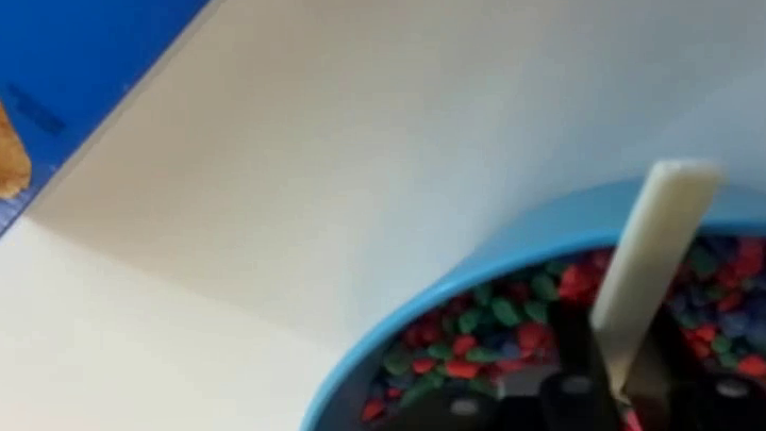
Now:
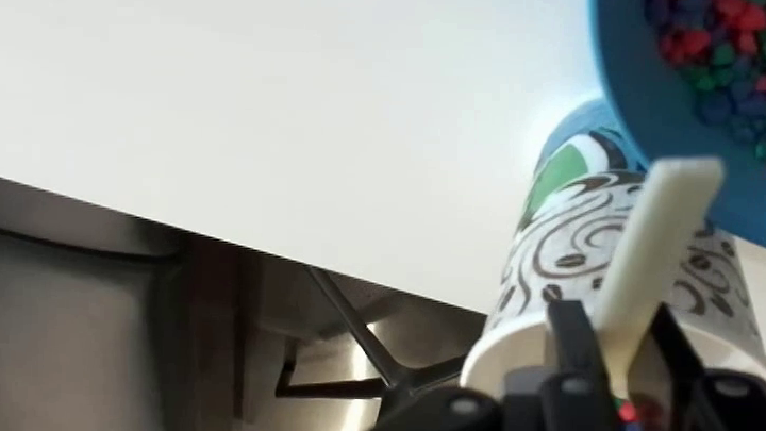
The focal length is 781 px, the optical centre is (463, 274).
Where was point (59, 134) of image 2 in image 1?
out of view
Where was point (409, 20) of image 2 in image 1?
[158, 384]
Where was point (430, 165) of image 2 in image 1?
out of view
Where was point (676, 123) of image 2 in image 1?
out of view
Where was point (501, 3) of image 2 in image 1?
[253, 384]
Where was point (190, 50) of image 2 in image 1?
out of view
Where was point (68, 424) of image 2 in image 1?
out of view
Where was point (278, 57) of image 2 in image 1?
[14, 394]
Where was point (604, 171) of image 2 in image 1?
out of view
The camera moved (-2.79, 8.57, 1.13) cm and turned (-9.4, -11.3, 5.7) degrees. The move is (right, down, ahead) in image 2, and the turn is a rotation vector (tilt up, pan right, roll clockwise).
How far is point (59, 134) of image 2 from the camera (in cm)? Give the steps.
In image 1: out of view, so can't triangulate
Depth by eye ~ 33.0 cm
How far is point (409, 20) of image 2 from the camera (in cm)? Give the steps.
In image 1: (158, 384)
Lens distortion: small
Without the rotation = (158, 384) rotated by (9.4, 11.3, -5.7) degrees = (333, 273)
Disparity in y = 273 - 20 = 253 px
Pixels from centre = 273 - 274 = -1 px
Depth = (focal length * move down - pixels from centre * move ahead) / disparity = (781 * 8.57 - (-1) * 1.13) / 253 = (6693.17 - (-1.13)) / 253 = 6694.3 / 253 = 26.5 cm
